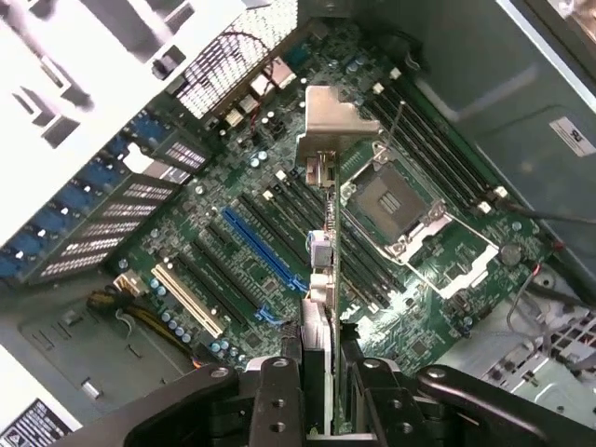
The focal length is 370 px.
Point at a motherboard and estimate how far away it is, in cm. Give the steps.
Pixel: (222, 258)
Endpoints: (211, 352), (448, 126)
Size in pixels = √((448 - 211)² + (352 - 126)²) = 327 px
Actual size ≈ 30.4 cm
Depth = focal length · actual size / size in pixels = 370 · 30.4 / 327 = 34.4 cm
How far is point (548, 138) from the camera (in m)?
0.252
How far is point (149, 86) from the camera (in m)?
0.190
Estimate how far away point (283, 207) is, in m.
0.339
